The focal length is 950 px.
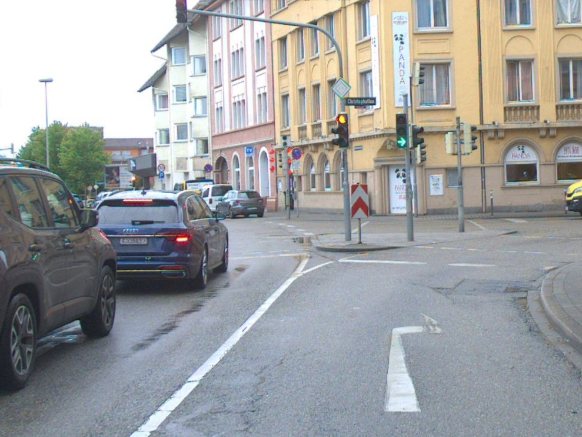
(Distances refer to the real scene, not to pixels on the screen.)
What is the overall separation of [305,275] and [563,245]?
8265 mm

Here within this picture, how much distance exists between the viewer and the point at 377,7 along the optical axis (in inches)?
1695

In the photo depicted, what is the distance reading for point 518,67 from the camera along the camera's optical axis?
42100mm

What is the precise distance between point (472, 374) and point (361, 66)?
38.6m

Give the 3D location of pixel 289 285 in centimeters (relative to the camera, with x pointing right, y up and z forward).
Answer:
(-1, -93, 1416)

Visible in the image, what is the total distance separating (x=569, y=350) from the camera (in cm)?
842

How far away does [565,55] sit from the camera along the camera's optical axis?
1628 inches

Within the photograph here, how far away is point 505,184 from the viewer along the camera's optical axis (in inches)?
1659

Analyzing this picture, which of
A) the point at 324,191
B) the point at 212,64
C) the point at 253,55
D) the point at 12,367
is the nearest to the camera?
the point at 12,367

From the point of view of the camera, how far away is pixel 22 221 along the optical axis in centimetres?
754

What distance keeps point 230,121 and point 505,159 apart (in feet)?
95.1

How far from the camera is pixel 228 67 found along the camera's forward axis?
6744 centimetres

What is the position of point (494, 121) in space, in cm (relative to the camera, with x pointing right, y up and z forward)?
(905, 415, 4173)

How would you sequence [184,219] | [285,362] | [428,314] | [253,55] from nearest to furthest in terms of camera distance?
[285,362]
[428,314]
[184,219]
[253,55]

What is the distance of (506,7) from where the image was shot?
41941 mm

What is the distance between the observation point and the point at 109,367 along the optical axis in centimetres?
822

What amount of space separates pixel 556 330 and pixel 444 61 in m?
33.7

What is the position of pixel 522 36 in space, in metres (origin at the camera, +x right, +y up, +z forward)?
(10.36, 7.79, 41.57)

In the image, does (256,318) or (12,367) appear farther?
(256,318)

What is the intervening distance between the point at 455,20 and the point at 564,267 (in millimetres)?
28110

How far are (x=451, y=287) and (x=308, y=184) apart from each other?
39.8 metres

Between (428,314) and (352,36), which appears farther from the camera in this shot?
(352,36)
